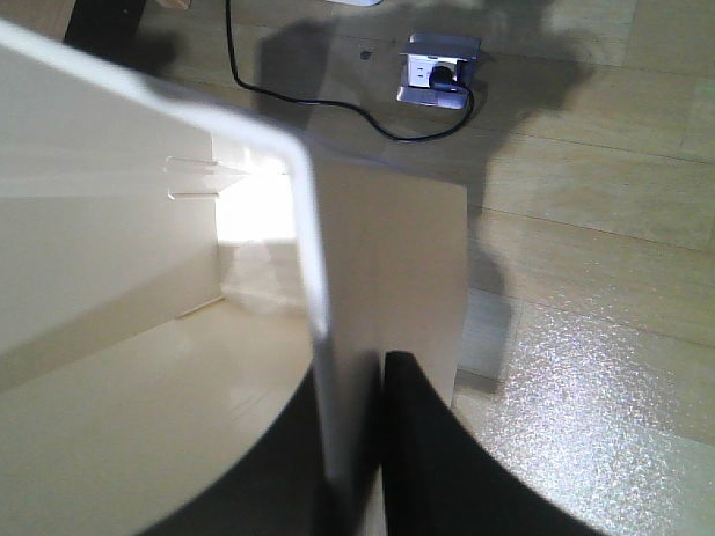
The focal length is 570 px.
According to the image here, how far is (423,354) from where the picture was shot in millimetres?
209

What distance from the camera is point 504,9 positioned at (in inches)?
35.54

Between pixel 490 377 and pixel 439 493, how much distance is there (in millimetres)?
804

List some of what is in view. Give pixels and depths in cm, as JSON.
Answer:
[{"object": "flush socket", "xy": [418, 72], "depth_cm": 88.2}]

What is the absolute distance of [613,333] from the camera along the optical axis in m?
0.80

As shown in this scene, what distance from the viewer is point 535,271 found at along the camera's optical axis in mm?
842

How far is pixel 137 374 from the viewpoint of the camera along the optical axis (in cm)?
41.8

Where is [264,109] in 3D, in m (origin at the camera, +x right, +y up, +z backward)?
(-0.161, 0.278, -0.997)

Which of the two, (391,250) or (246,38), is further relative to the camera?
(246,38)

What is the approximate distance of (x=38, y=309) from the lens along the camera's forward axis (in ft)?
1.23

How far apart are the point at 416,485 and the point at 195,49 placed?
111.3 centimetres

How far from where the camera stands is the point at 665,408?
775mm

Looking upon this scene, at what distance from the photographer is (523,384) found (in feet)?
2.72

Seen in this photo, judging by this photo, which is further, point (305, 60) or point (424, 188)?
point (305, 60)

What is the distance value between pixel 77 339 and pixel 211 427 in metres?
0.12

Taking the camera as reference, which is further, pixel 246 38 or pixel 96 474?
pixel 246 38

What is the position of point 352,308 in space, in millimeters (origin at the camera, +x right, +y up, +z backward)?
(-1, -8, -114)

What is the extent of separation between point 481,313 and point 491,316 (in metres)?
0.02
